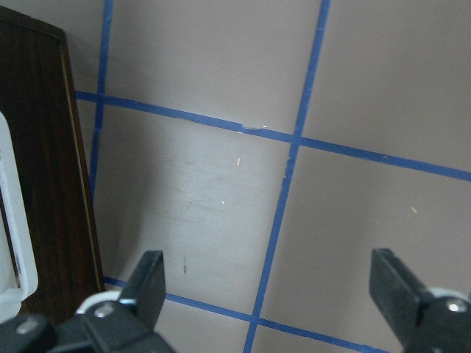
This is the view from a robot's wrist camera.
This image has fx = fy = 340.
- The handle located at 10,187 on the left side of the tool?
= yep
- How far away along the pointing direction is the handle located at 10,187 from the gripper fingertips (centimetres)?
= 10.7
